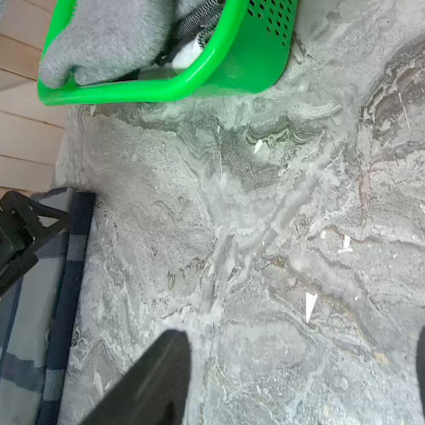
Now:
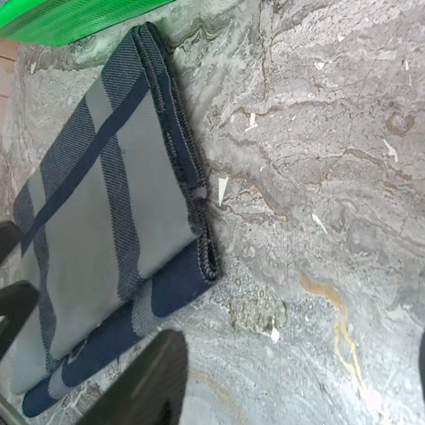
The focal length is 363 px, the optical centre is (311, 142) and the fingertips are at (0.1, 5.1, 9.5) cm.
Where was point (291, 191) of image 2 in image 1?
[392, 333]
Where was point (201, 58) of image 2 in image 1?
[287, 159]
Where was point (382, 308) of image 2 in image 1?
out of view
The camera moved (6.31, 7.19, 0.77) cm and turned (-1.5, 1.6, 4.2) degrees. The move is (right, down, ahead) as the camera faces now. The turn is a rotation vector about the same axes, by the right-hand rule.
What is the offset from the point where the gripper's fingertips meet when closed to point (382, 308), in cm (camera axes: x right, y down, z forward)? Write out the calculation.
In image 1: out of view, so can't triangulate
Estimated depth ~ 17.5 cm
Right of the camera ~ 3.4 cm
Down from the camera ~ 7.5 cm
From the fingertips = (right, down, depth) - fingertips = (3.4, 7.5, 17.5) - (0.1, 5.1, 9.5) = (3.3, 2.4, 8.0) cm
Between the fingers? no
